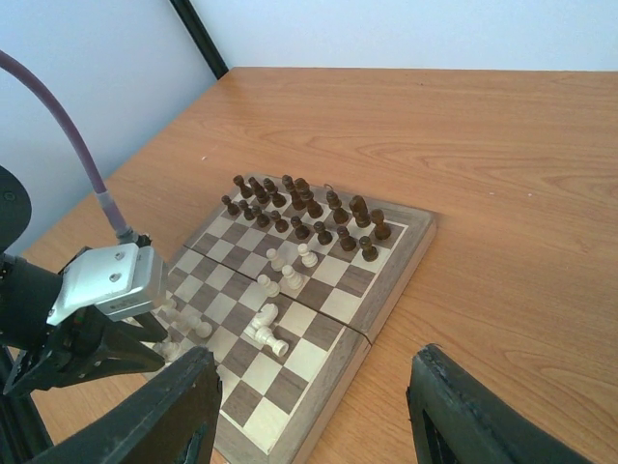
Question: Pixel (226, 82) is it farther from camera than pixel (240, 426)? True or false?
Answer: True

Question: what depth is pixel (521, 104) at
(in mm)
Answer: 469 mm

Question: which one is more distant pixel (439, 93) or pixel (51, 54)
Answer: Pixel (51, 54)

Question: Depth reading at pixel (140, 205) (mm)?
Answer: 660 mm

Question: what is distance of pixel (323, 123) to the camera
(in mm)
Answer: 610 mm

Question: Between pixel (51, 54) and pixel (521, 104), what's the distance (mm)?
Answer: 803 mm

